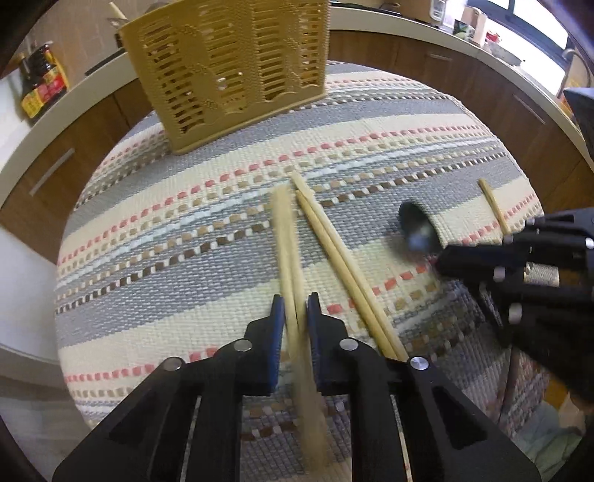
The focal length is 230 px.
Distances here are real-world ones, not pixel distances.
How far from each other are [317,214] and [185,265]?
0.315 ft

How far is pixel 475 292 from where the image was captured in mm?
111

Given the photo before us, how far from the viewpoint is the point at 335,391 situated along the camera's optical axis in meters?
0.065

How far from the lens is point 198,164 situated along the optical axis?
7.18 inches

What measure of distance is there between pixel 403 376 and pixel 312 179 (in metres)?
0.144

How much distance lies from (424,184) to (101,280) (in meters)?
0.284

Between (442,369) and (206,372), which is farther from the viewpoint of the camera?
(442,369)

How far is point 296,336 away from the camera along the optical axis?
0.393 feet

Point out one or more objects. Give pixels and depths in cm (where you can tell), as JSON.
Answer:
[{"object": "striped woven mat", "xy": [156, 207], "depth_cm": 16.4}, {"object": "single chopstick", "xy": [493, 206]}]

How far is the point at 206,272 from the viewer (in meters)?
0.140

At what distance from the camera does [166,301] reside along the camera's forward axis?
0.432 feet

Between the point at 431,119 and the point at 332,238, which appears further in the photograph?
the point at 431,119

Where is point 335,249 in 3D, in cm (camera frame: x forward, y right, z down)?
(14.1, 2.4, 0.2)

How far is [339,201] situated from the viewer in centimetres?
15.9

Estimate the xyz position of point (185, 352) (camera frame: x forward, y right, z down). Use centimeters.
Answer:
(11.8, -6.9, 6.6)

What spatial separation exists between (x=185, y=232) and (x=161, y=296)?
0.050 m

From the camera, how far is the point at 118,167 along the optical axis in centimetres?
19.5
